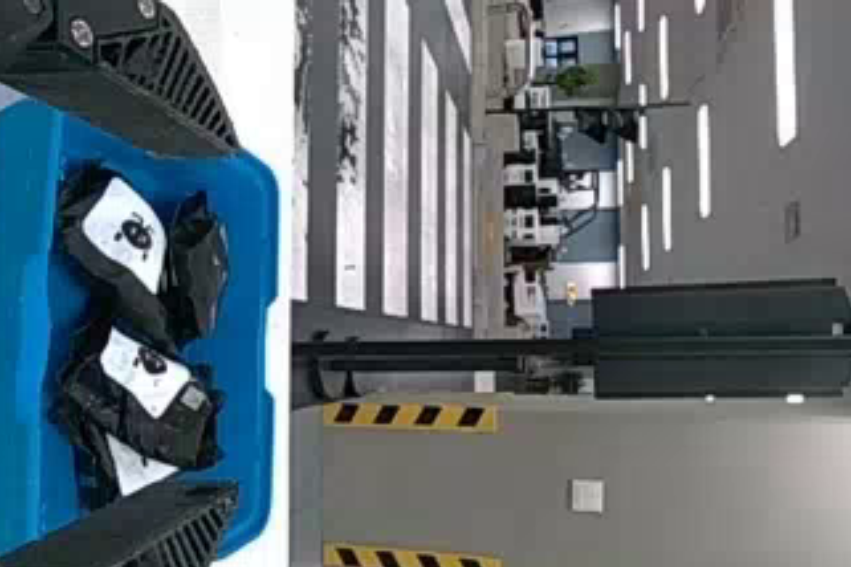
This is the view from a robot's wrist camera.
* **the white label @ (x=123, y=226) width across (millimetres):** 60
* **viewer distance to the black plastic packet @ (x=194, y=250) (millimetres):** 433
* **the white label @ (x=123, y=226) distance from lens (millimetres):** 381
